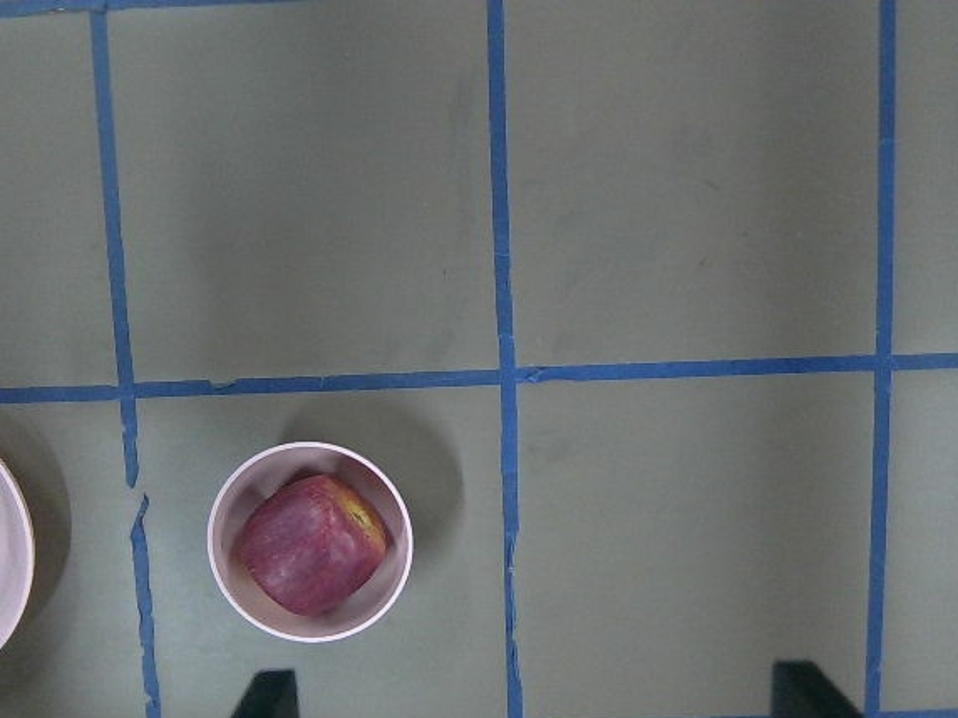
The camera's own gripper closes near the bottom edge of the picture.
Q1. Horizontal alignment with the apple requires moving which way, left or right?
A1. left

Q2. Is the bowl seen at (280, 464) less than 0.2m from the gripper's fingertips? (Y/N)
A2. N

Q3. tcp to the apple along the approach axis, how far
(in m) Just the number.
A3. 0.290

